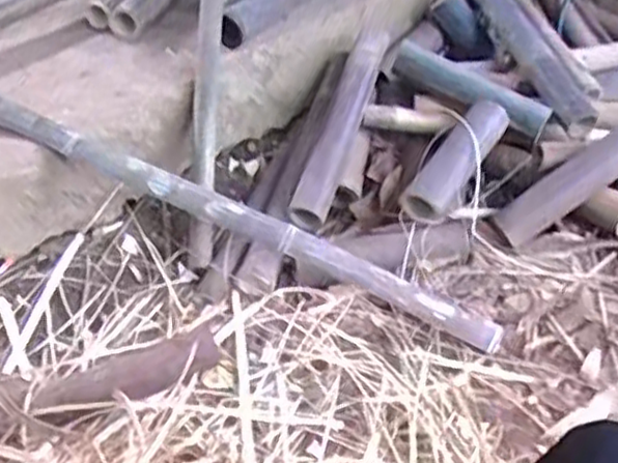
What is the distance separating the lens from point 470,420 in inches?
43.45

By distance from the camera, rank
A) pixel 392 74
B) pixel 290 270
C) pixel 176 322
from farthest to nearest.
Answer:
pixel 392 74, pixel 290 270, pixel 176 322

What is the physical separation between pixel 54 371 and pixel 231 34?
68.2cm

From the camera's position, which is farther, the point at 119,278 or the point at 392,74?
the point at 392,74

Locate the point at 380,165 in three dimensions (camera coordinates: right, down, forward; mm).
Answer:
(145, -136, 1531)

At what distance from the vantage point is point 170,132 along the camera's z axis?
1421 millimetres

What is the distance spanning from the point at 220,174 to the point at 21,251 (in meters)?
0.394

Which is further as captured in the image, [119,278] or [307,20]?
[307,20]

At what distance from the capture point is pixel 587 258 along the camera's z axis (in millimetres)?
1397

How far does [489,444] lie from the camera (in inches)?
42.58

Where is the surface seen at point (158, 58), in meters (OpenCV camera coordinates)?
(-0.293, -0.337, 1.467)

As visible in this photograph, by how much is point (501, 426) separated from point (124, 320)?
0.632 meters

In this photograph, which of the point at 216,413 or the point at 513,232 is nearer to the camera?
the point at 216,413

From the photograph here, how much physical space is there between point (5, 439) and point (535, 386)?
797 millimetres

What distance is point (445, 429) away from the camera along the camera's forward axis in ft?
3.586

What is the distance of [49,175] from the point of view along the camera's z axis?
51.56 inches

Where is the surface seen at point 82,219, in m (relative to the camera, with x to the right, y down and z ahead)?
(-0.414, -0.023, 1.381)

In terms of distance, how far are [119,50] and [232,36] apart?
0.800 ft

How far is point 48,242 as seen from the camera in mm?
1359

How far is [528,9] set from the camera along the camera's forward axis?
1610mm

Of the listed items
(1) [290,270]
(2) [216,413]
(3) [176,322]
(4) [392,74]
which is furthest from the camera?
(4) [392,74]

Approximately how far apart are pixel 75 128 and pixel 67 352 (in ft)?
1.267

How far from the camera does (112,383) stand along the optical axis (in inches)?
44.77
